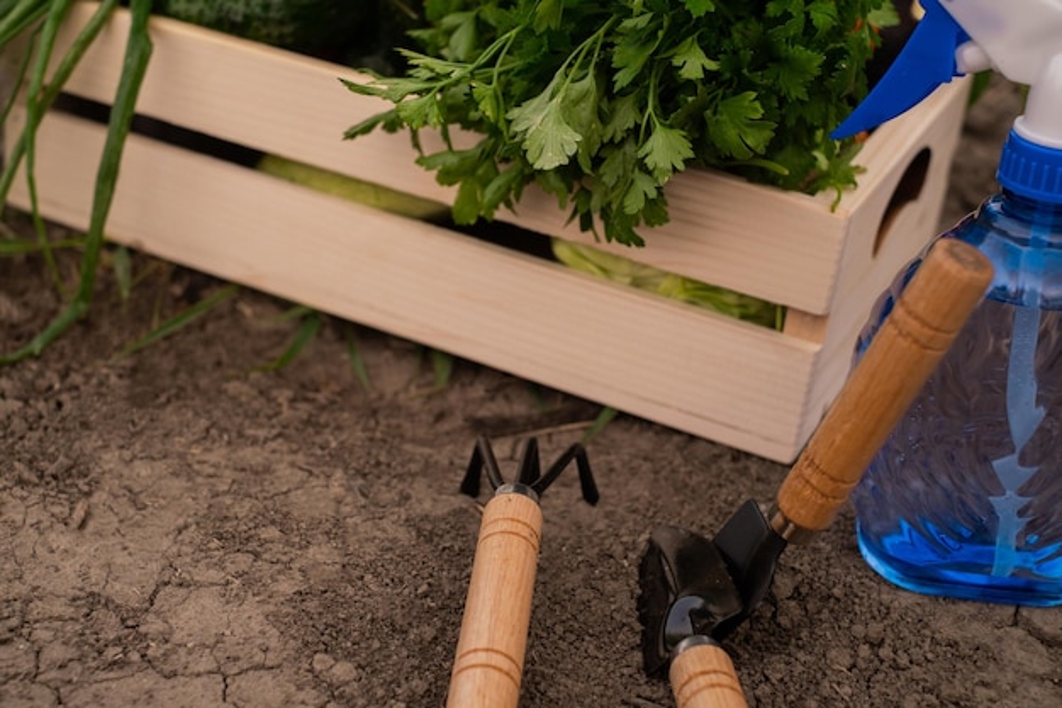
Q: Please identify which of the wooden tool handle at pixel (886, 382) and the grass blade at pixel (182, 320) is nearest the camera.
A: The wooden tool handle.
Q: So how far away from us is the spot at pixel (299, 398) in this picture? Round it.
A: 96 cm.
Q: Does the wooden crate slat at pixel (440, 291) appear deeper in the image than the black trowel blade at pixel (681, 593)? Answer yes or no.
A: Yes.
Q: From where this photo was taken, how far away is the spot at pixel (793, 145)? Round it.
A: 85 cm.
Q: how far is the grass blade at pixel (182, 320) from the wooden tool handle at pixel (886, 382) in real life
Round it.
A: 40 cm.
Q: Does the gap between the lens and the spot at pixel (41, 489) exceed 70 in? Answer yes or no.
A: No.
